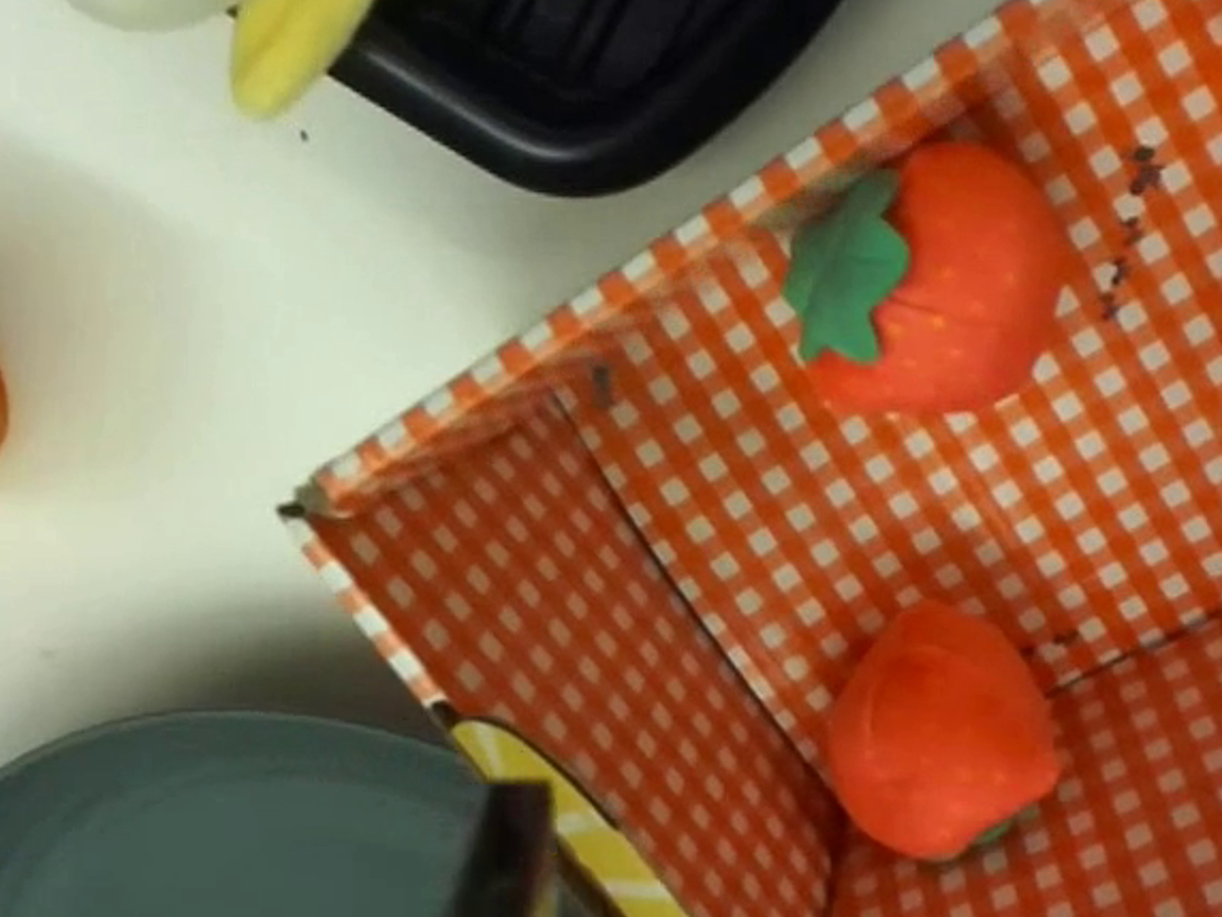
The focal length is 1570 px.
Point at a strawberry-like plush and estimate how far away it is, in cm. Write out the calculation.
Pixel: (930, 270)
Opposite edges: (802, 352), (1058, 224)
Size in the image = sqrt((1058 - 802)^2 + (352 - 224)^2) = 286 px
Real size ≈ 5.5 cm
Distance from the camera = focal length * real size / size in the image = 1570 * 5.5 / 286 = 30.2 cm
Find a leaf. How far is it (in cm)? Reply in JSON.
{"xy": [844, 270], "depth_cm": 30.2}
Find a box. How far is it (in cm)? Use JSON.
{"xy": [627, 541], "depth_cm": 36.8}
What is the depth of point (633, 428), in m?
0.37
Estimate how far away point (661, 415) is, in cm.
36.4
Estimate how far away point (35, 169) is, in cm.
36.4
